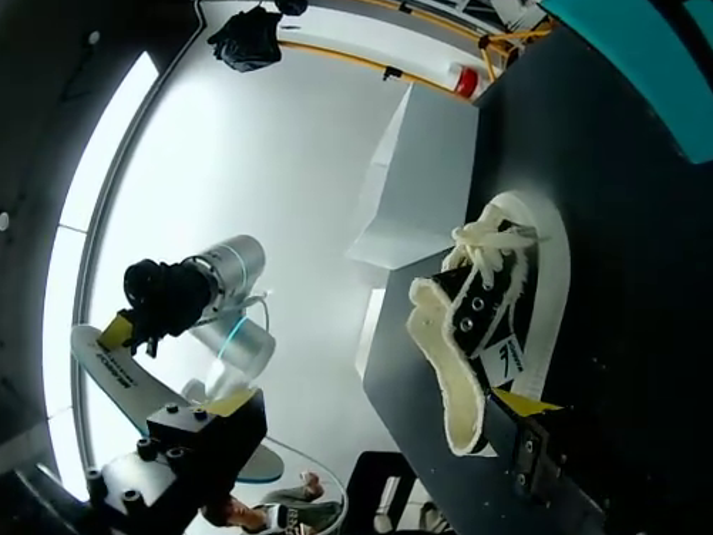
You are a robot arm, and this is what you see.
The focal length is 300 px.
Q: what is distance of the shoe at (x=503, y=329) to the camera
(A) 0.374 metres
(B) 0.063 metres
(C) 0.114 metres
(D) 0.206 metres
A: D
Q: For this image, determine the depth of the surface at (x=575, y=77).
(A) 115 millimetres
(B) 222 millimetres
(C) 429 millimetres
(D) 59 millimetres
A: B
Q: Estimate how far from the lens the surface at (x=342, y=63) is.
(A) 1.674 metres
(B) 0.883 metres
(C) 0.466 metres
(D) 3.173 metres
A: A
